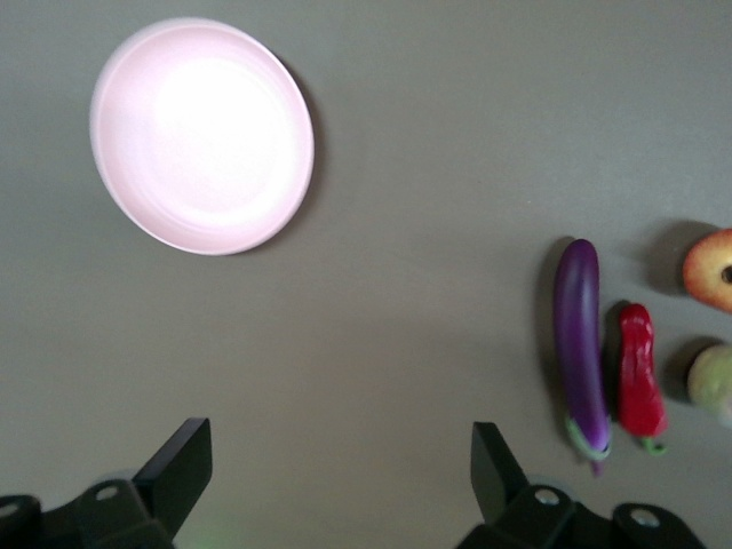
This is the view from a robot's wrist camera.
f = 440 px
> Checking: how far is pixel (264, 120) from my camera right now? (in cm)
~39.7cm
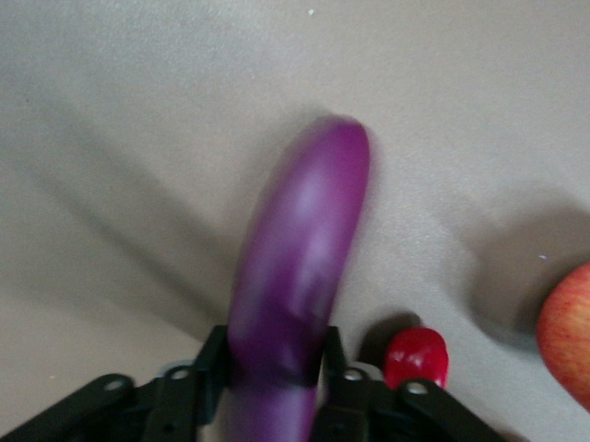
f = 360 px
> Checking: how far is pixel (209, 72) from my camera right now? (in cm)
~14.1cm
